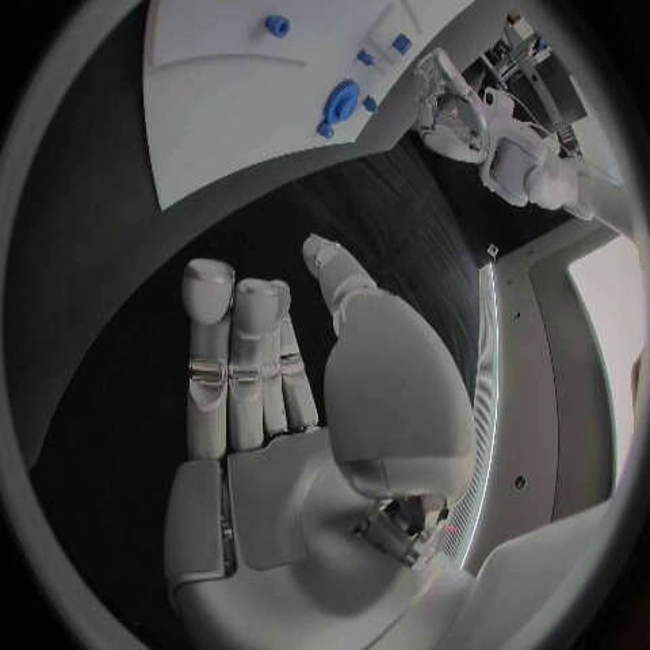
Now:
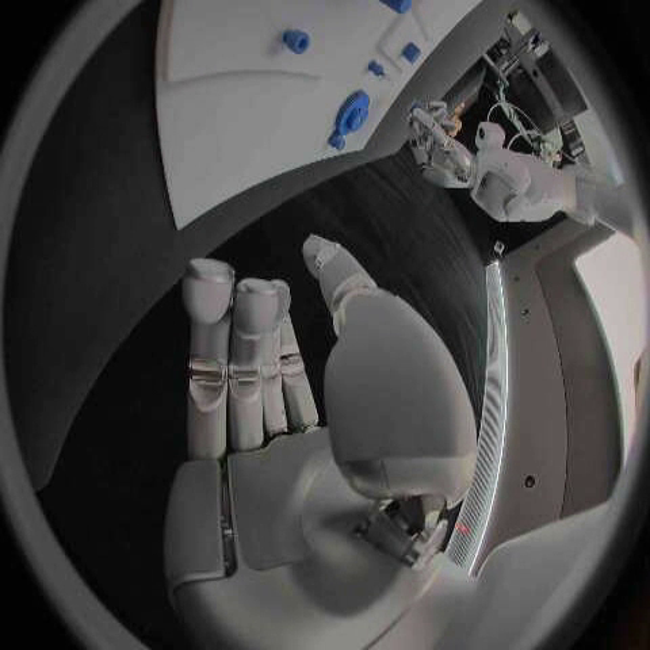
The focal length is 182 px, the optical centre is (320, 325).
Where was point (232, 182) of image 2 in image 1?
[217, 165]
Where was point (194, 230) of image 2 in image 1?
[180, 213]
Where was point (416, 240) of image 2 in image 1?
[409, 239]
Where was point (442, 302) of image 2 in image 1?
[434, 301]
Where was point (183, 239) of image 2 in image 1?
[168, 222]
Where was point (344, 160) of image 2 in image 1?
[334, 151]
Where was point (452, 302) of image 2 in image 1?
[445, 302]
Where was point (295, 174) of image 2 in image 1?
[284, 162]
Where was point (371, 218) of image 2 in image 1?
[365, 215]
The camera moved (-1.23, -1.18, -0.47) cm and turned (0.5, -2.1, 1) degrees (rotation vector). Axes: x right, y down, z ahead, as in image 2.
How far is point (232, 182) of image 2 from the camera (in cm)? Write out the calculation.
In image 1: (217, 165)
Lens distortion: too large to triangulate
Depth ≈ 15.1 cm
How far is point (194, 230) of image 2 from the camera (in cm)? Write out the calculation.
In image 1: (180, 213)
Lens distortion: too large to triangulate
Depth ≈ 16.5 cm
